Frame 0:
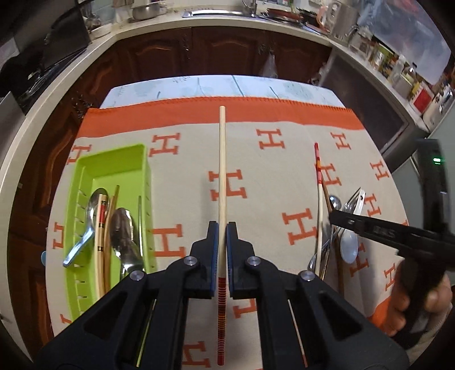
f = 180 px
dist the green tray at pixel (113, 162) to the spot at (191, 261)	204 mm
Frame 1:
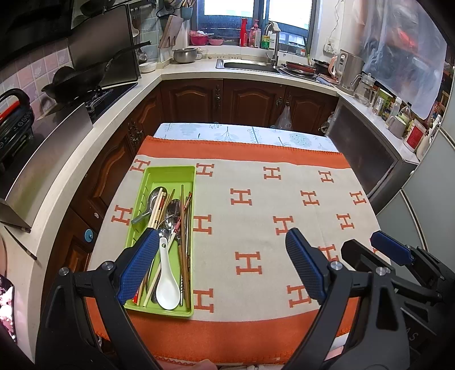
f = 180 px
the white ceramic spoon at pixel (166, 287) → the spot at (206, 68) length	1044 mm
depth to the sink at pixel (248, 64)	1066 mm
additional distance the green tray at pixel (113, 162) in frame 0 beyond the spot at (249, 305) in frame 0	53 mm
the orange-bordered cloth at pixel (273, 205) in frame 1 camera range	377 mm
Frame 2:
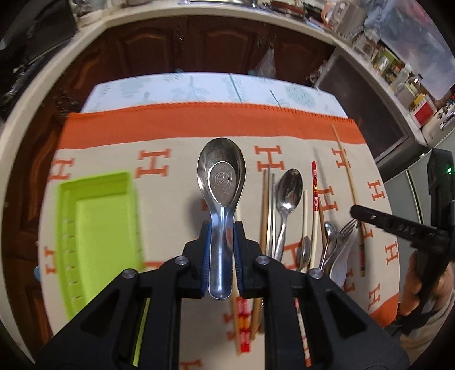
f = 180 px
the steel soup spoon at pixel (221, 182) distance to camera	149 mm
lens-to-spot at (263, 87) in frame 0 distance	384 mm
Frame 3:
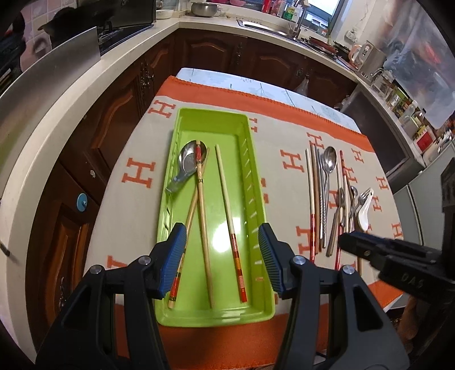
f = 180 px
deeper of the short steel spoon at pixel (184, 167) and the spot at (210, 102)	the spot at (210, 102)
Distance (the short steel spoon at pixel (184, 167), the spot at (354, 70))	1384 mm
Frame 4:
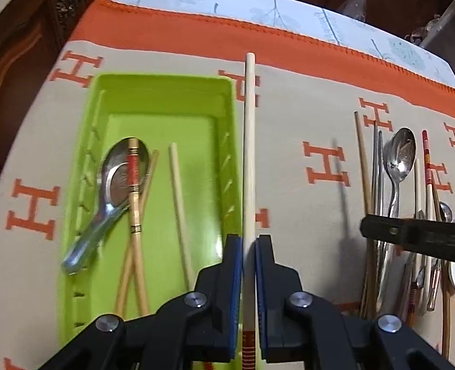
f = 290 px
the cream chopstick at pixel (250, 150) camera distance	144 mm
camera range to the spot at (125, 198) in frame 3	215 mm
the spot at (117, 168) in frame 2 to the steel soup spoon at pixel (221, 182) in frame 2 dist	170 mm
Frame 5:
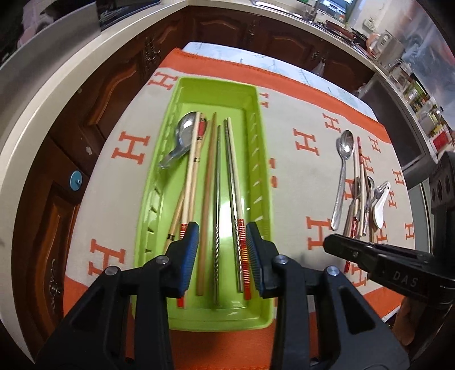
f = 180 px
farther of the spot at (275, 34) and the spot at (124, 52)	the spot at (275, 34)
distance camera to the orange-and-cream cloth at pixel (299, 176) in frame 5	234 mm
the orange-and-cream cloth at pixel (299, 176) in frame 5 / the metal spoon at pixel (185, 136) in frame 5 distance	165 mm
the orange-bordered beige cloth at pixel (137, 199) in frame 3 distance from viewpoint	218 mm
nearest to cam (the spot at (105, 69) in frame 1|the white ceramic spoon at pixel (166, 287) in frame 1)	the white ceramic spoon at pixel (166, 287) in frame 1
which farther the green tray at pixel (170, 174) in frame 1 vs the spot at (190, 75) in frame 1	the spot at (190, 75) in frame 1
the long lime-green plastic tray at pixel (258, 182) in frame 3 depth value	220 mm
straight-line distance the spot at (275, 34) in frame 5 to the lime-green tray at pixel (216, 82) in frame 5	735 mm
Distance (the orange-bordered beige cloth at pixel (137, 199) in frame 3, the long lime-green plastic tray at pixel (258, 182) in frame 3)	163 mm
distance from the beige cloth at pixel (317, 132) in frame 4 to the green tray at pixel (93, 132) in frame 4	213 mm
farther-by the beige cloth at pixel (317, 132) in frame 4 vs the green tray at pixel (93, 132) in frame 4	77 mm
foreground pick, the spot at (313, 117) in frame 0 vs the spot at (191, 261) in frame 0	the spot at (191, 261) in frame 0
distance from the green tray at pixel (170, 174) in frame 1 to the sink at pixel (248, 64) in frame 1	1102 mm
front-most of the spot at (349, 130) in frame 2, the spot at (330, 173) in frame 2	the spot at (330, 173) in frame 2
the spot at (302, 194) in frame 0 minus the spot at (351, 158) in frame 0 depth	-50 mm
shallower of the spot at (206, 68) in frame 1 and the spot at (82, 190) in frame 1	the spot at (82, 190) in frame 1
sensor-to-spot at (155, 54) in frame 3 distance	497 mm
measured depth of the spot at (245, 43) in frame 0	648 mm
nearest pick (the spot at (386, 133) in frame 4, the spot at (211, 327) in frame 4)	the spot at (211, 327) in frame 4
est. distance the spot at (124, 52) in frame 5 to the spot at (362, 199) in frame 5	573 mm
